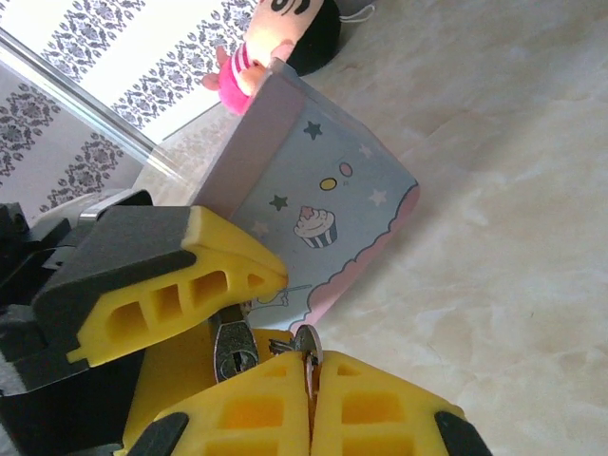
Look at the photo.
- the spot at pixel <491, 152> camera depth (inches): 8.8
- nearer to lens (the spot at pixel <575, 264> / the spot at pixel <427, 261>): spot at pixel <575, 264>
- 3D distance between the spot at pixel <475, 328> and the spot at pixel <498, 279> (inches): 1.0
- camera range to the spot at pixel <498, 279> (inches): 7.1
